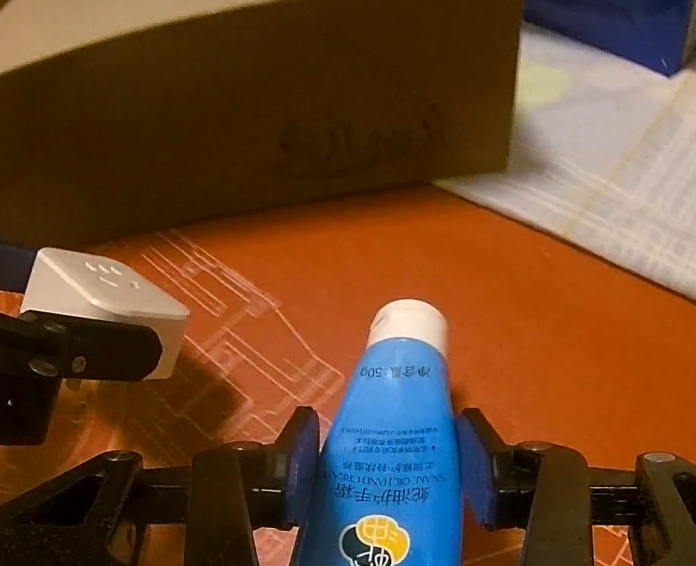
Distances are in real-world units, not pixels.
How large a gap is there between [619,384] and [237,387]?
0.162m

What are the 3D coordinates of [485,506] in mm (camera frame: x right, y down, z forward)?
(25, 41, 98)

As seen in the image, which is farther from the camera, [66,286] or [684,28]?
[684,28]

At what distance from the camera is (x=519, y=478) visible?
0.094 meters

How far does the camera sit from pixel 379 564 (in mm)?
107

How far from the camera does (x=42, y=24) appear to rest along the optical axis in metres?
0.411

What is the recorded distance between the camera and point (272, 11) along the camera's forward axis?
224 millimetres

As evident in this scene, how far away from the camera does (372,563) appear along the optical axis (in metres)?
0.108

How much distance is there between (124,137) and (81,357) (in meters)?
0.148

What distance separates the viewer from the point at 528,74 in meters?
0.371

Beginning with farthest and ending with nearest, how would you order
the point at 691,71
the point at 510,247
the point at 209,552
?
1. the point at 691,71
2. the point at 510,247
3. the point at 209,552

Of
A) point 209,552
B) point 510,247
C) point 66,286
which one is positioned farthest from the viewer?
point 510,247

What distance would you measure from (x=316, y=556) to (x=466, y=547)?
82 millimetres

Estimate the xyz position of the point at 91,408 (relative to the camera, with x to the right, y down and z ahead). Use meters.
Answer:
(-0.118, 0.057, 0.238)

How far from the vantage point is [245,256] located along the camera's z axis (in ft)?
0.948

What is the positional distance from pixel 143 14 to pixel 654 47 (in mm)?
416

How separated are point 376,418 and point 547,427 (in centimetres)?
10.4

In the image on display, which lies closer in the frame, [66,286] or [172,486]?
[172,486]

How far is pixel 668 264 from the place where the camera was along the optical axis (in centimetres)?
24.7

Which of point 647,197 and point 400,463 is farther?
point 647,197

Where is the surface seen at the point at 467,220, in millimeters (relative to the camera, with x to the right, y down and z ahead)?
(62, -32, 289)

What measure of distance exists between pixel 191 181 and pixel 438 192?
133mm

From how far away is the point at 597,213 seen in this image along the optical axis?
0.276 meters
